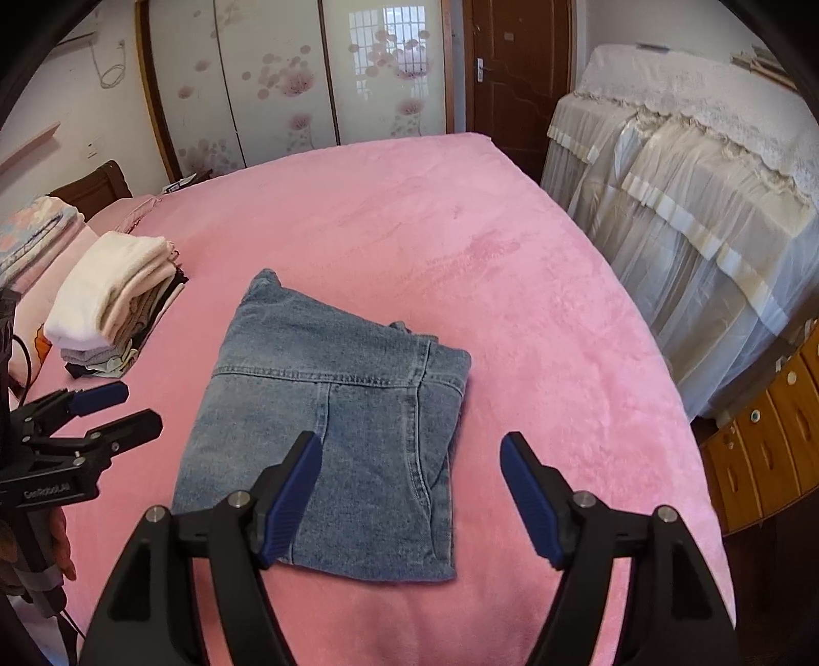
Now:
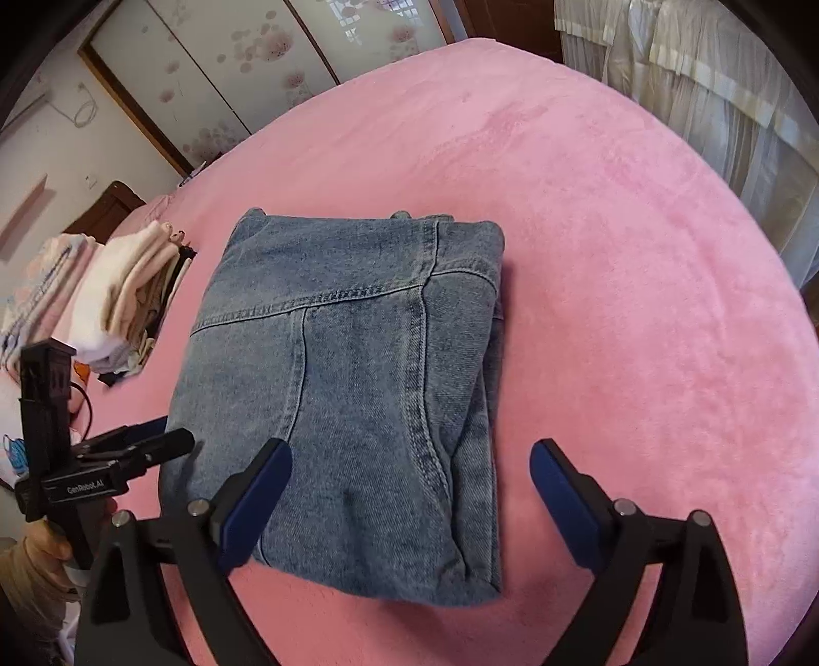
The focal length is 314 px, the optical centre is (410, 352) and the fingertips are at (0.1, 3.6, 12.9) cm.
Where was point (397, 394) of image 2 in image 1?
[401, 453]
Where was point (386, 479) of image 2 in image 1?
[390, 502]
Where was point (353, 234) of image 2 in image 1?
[367, 334]
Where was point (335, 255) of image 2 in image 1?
[350, 345]
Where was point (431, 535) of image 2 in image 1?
[422, 532]
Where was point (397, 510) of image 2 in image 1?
[398, 520]
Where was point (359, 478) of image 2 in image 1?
[373, 501]
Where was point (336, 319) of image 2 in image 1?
[354, 397]
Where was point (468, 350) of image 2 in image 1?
[444, 433]
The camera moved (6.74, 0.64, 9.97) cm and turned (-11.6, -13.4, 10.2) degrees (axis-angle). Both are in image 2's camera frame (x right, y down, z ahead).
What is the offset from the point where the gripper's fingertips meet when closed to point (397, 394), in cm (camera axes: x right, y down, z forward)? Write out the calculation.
Same point in image 1: (401, 453)
Lens distortion: small
Without the rotation = (401, 453) rotated by (11.6, 13.4, -10.2) degrees = (486, 382)
Disparity in x = 486 − 397 = 89 px
Pixels from centre = 486 − 410 = 76 px
Depth = (focal length × move right − pixels from centre × move ahead) / disparity = (314 × 6.74 − 76 × 9.97) / 89 = (2116.36 − 757.72) / 89 = 1358.64 / 89 = 15.3 cm
Right of the camera = (x − centre x) × depth / focal length = (397 − 410) × 15.3 / 314 = -0.6 cm
Down from the camera = (y − centre y) × depth / focal length = (394 − 352) × 15.3 / 314 = 2.0 cm
Offset = (right, down, depth) − fingertips = (-0.6, 2.0, 15.3) − (0.1, 3.6, 12.9) = (-0.7, -1.6, 2.4) cm
Between the fingers? no
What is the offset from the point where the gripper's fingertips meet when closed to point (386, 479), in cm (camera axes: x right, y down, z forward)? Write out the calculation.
Same point in image 1: (390, 502)
Lens distortion: small
Without the rotation = (390, 502) rotated by (11.6, 13.4, -10.2) degrees = (483, 427)
Disparity in x = 483 − 386 = 97 px
Pixels from centre = 483 − 410 = 73 px
Depth = (focal length × move right − pixels from centre × move ahead) / disparity = (314 × 6.74 − 73 × 9.97) / 97 = (2116.36 − 727.81) / 97 = 1388.55 / 97 = 14.3 cm
Right of the camera ≈ -1.2 cm
Down from the camera ≈ 6.2 cm
Offset = (right, down, depth) − fingertips = (-1.2, 6.2, 14.3) − (0.1, 3.6, 12.9) = (-1.3, 2.6, 1.4) cm
Between the fingers? no
